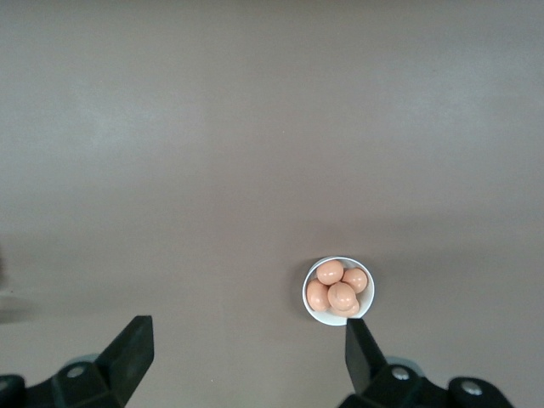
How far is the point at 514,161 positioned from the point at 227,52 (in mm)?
516

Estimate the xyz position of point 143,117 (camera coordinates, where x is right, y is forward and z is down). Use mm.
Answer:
(-214, 536, -144)

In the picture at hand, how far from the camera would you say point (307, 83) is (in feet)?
1.752

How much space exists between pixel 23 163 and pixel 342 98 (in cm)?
54.0

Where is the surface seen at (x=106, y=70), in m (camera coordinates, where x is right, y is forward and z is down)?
(-0.270, 0.525, -0.218)

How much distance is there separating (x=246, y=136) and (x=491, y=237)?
1.517ft

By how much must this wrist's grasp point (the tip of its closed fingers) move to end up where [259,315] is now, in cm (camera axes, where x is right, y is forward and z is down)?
(-1.5, 42.1, 13.7)

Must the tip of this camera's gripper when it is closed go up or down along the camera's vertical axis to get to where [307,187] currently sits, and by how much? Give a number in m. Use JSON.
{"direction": "up", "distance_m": 0.090}

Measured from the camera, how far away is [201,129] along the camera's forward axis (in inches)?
21.30

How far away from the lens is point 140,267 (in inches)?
22.45

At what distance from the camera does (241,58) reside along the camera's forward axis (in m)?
0.527

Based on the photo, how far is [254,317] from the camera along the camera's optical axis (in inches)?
23.03

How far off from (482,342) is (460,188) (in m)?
0.291

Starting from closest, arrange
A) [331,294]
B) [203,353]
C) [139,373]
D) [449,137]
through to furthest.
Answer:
[139,373] < [331,294] < [449,137] < [203,353]

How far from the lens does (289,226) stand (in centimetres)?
56.5

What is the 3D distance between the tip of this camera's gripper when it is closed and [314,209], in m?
0.409

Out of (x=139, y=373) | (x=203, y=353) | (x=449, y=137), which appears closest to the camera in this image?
(x=139, y=373)

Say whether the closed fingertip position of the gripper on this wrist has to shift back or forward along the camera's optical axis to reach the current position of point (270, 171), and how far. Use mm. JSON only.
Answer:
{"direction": "forward", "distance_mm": 388}

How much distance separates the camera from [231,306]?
582 mm

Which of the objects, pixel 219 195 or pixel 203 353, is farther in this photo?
pixel 203 353

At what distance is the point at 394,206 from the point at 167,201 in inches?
15.28

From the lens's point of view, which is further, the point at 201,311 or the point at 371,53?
the point at 201,311

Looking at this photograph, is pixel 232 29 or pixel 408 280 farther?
pixel 408 280

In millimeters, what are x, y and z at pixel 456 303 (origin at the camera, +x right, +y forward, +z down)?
(329, 587, 177)

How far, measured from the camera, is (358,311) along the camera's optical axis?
54.0 centimetres

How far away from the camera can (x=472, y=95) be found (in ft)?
1.775

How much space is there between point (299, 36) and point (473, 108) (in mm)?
311
